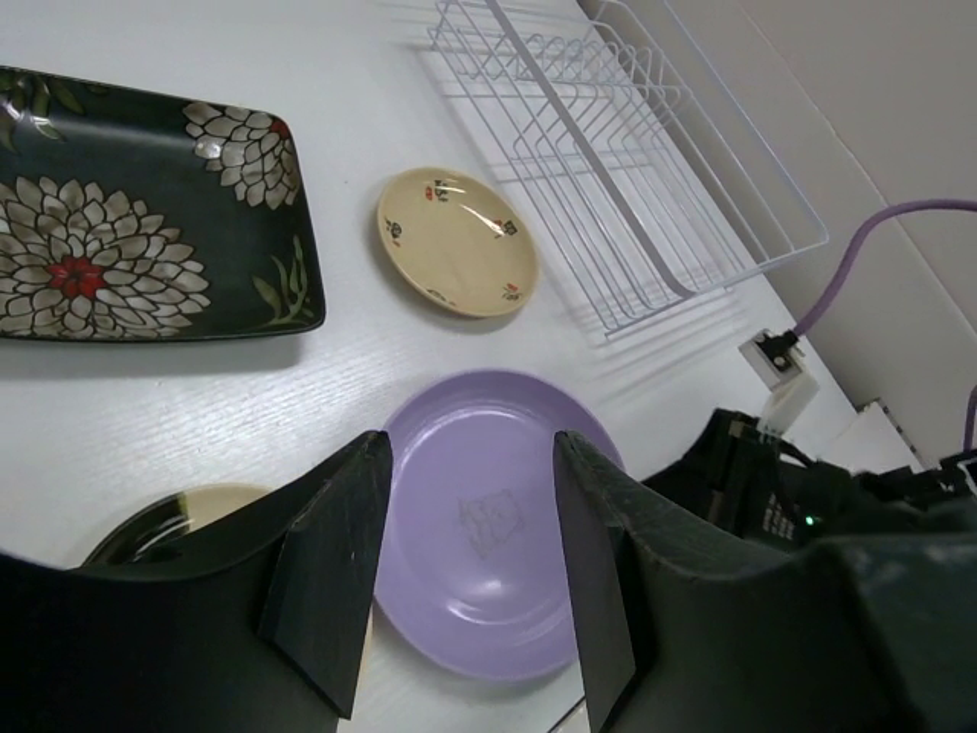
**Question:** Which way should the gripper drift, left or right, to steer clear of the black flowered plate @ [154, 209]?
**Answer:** right

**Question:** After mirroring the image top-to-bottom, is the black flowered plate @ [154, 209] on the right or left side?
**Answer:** left

